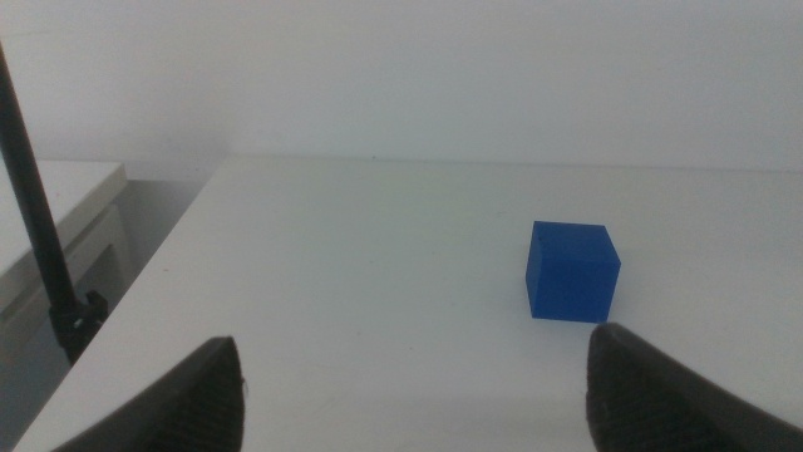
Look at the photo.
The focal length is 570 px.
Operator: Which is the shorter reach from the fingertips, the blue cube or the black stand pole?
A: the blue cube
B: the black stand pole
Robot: A
